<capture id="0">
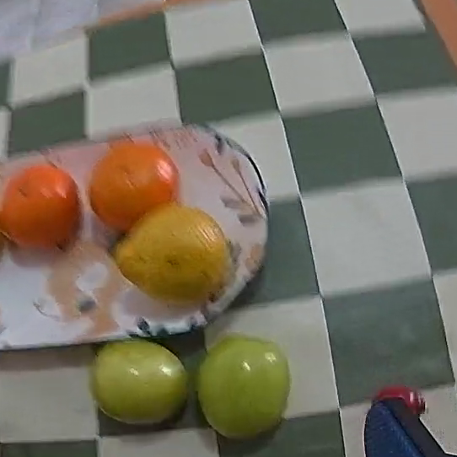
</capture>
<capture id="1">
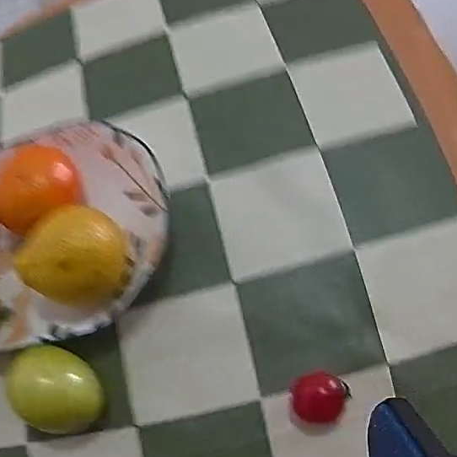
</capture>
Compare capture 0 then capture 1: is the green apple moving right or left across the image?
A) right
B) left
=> B
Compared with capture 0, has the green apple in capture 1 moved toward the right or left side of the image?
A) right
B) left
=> B
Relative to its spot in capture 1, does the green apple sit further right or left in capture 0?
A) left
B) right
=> B
